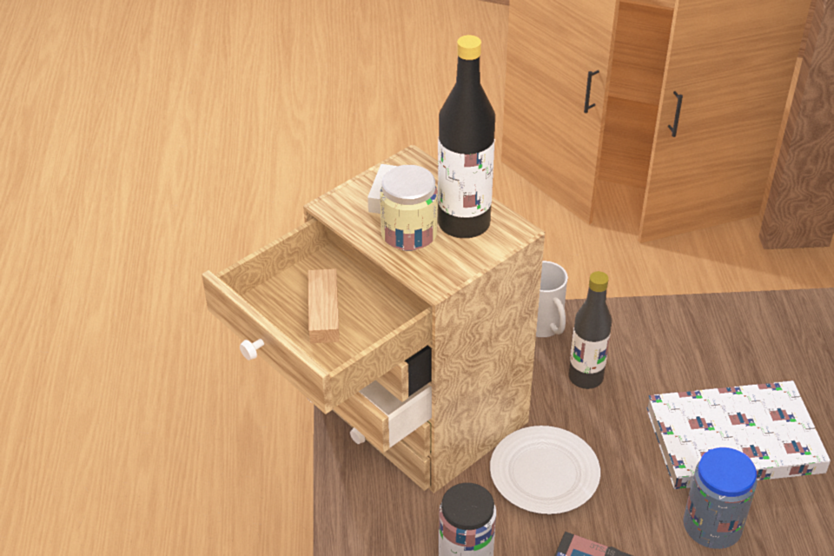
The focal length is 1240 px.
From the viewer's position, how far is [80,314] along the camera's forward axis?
3207 millimetres

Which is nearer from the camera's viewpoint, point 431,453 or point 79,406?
point 431,453

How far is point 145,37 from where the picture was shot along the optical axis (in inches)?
163.44

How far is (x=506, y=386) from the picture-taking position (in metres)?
1.930

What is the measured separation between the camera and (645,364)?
2.142m

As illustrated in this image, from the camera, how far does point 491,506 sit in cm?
175.9

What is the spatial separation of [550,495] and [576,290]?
4.521 feet

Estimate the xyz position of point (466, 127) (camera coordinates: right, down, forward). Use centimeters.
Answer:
(6.5, -19.7, 162.9)

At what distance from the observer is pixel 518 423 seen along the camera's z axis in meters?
2.027

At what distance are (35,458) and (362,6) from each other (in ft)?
6.820

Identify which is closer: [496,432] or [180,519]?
[496,432]

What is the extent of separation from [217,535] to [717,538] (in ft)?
4.097

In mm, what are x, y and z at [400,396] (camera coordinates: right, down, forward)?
(-23, 166, 1745)

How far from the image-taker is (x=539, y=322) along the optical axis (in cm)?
216.6

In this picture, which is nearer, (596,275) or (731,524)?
(731,524)

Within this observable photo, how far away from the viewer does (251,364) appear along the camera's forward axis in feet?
10.102

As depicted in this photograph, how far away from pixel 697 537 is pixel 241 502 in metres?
1.227
